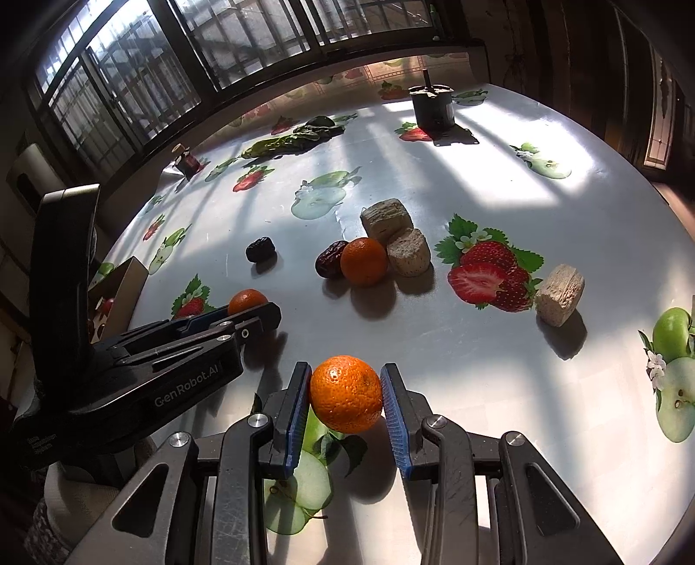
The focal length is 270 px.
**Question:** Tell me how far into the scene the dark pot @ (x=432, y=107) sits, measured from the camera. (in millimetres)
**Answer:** Approximately 267 millimetres.

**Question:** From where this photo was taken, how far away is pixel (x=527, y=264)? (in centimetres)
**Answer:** Approximately 14.7 centimetres.

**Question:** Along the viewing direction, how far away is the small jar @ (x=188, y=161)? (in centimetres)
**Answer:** Approximately 54.7 centimetres.

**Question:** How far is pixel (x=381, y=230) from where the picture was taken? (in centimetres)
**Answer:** Approximately 17.1 centimetres.

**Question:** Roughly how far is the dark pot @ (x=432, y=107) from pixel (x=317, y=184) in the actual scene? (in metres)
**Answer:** Approximately 0.190 metres.

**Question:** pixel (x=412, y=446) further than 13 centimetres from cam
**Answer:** No.

